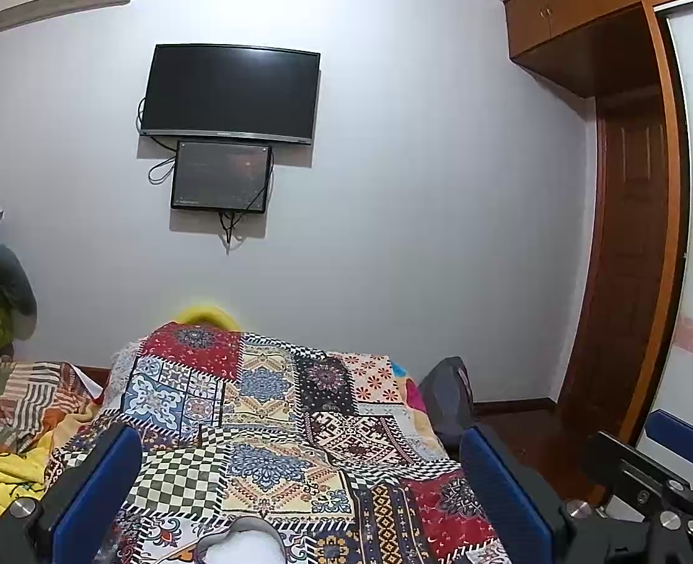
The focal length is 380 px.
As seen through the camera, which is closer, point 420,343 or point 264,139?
point 264,139

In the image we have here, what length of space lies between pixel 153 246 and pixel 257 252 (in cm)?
46.7

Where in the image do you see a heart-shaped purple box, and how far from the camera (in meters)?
[241, 556], 0.313 meters

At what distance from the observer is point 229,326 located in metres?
1.64

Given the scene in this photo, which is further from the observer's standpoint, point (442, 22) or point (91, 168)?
point (442, 22)

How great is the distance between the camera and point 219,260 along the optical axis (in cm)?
158.8

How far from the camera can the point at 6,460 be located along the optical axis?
37.3cm

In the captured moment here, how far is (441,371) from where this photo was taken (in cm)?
180.5

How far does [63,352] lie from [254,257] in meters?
1.06

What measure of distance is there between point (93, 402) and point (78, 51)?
165.7 centimetres

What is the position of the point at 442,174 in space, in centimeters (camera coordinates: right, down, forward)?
(47.7, -52.7, 177.6)

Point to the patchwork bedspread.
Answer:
[263, 428]

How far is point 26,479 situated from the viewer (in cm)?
37.5

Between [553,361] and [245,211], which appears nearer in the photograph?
[245,211]

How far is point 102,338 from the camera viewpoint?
4.892 feet

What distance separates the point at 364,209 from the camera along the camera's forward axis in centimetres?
170.9

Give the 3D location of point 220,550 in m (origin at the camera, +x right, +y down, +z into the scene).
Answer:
(-0.128, 0.286, 0.316)

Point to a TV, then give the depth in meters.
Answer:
(232, 96), 1.422 meters

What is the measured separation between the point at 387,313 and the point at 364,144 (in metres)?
0.80

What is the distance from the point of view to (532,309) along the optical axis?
6.699 feet
